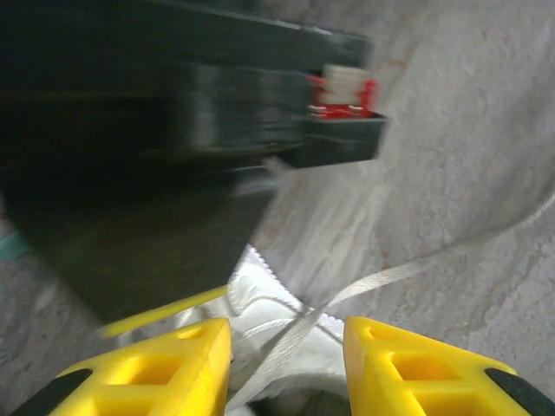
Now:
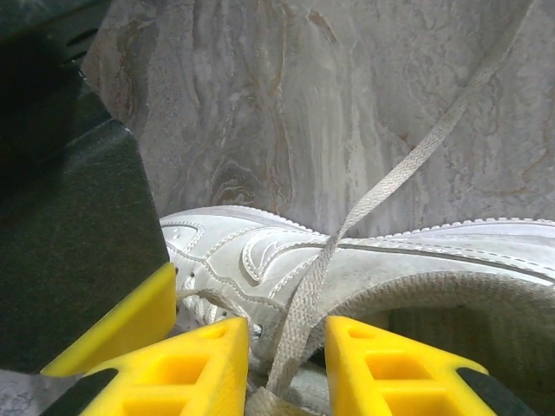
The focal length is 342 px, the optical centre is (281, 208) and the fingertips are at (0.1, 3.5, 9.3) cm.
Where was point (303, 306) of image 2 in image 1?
[277, 360]
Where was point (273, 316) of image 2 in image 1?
[246, 354]
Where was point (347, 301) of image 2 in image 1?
[306, 373]
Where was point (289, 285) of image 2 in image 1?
[265, 334]
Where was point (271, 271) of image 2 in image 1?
[250, 311]
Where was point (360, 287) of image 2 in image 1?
[320, 367]
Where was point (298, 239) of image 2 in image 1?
[277, 294]
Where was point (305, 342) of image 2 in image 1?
[265, 388]
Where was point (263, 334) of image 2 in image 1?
[233, 365]
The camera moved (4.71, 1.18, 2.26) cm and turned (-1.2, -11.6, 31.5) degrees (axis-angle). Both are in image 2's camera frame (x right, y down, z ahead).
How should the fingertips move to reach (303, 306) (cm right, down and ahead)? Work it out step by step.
In image 1: (277, 360)
Lens distortion: small
Without the rotation = (277, 360) rotated by (1.2, 11.6, -31.5) degrees = (425, 318)
Parallax in x = 425 - 303 = 122 px
Pixels from centre = 425 - 281 = 144 px
Depth = (focal length * move right - pixels from centre * move ahead) / parallax = (342 * 4.71 - 144 * 2.26) / 122 = (1610.82 - 325.44) / 122 = 1285.38 / 122 = 10.5 cm
Right of the camera = (x - centre x) * depth / focal length = (303 - 281) * 10.5 / 342 = 0.7 cm
Down from the camera = (y - centre y) * depth / focal length = (306 - 208) * 10.5 / 342 = 3.0 cm
From the fingertips = (right, down, depth) - fingertips = (0.7, 3.0, 10.5) - (0.1, 3.5, 9.3) = (0.6, -0.5, 1.2) cm
Would the fingertips close on that exact spot? maybe
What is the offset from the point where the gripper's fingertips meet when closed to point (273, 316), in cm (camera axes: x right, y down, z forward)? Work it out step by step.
In image 1: (246, 354)
Lens distortion: small
Without the rotation = (246, 354) rotated by (1.2, 11.6, -31.5) degrees = (393, 327)
Parallax in x = 393 - 273 = 120 px
Pixels from centre = 393 - 281 = 112 px
Depth = (focal length * move right - pixels from centre * move ahead) / parallax = (342 * 4.71 - 112 * 2.26) / 120 = (1610.82 - 253.12) / 120 = 1357.7 / 120 = 11.3 cm
Right of the camera = (x - centre x) * depth / focal length = (273 - 281) * 11.3 / 342 = -0.3 cm
Down from the camera = (y - centre y) * depth / focal length = (316 - 208) * 11.3 / 342 = 3.6 cm
From the fingertips = (right, down, depth) - fingertips = (-0.3, 3.6, 11.3) - (0.1, 3.5, 9.3) = (-0.4, 0.1, 2.0) cm
Would the fingertips close on that exact spot? no
